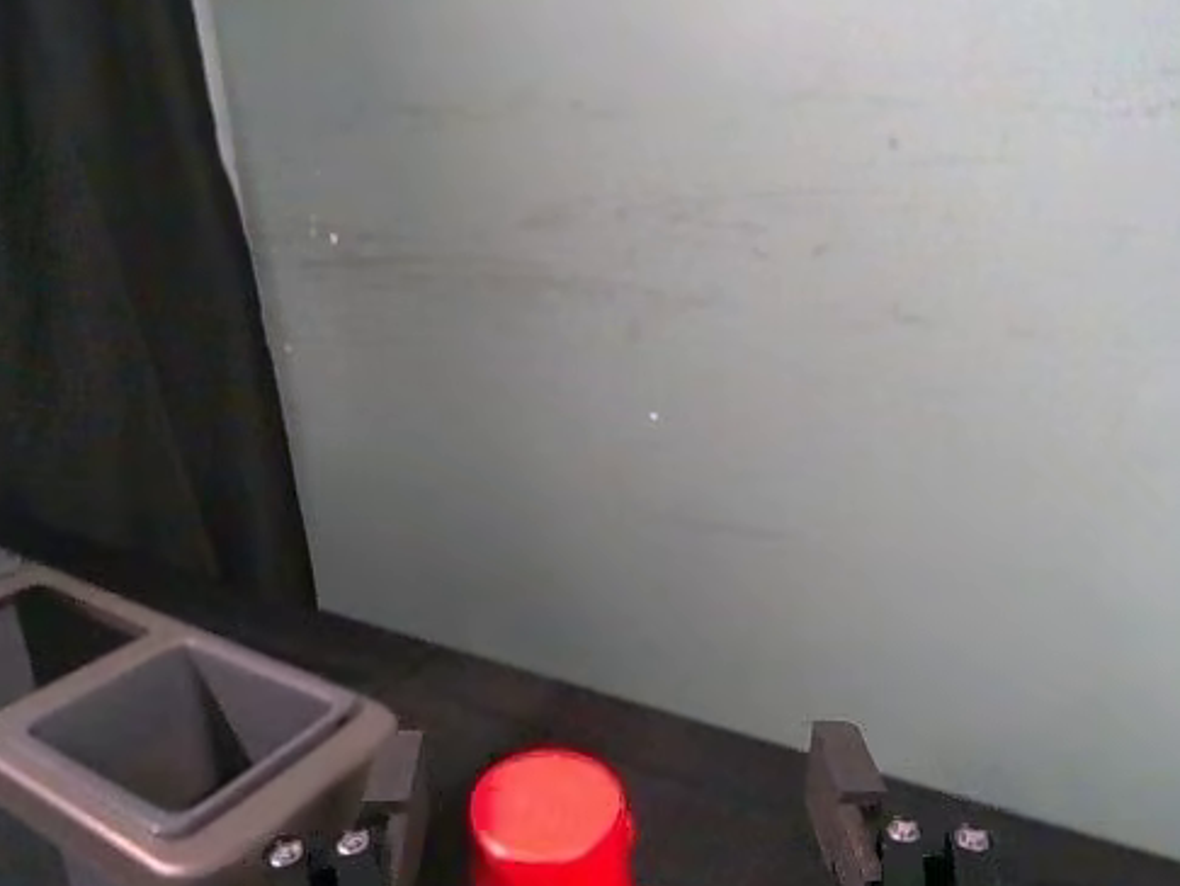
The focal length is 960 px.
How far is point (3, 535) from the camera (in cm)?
74.1
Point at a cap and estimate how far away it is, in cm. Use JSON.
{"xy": [549, 853], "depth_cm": 16.0}
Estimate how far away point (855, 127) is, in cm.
62.5
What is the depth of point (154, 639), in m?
0.250
